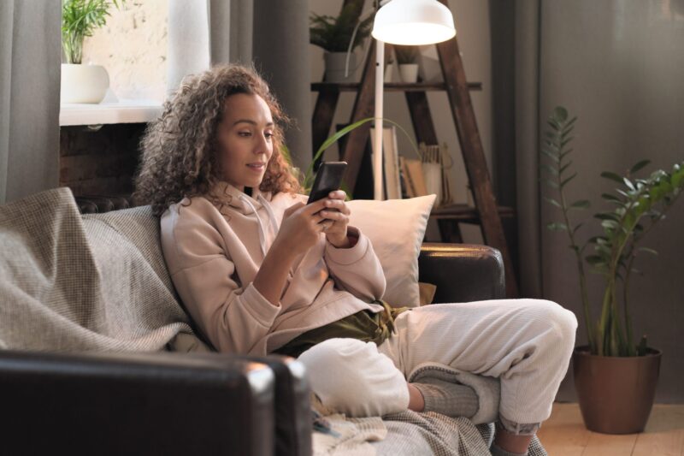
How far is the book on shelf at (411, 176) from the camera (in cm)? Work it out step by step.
Endpoints: (409, 158), (417, 196)
Actual span ≈ 14.3 cm
Span in the image = √((417 − 409)² + (196 − 158)²) = 39 px
Focal length ≈ 940 px
Depth = focal length × actual span / span in the image = 940 × 14.3 / 39 = 344.7 cm
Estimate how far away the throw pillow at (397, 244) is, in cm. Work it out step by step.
Endpoints: (395, 199), (395, 307)
Actual span ≈ 27.5 cm
Span in the image = 307 − 199 = 108 px
Depth = focal length × actual span / span in the image = 940 × 27.5 / 108 = 239.4 cm
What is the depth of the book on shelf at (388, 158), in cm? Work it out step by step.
Endpoints: (384, 127), (390, 199)
Actual span ≈ 26.0 cm
Span in the image = √((390 − 384)² + (199 − 127)²) = 72 px
Depth = focal length × actual span / span in the image = 940 × 26.0 / 72 = 339.4 cm
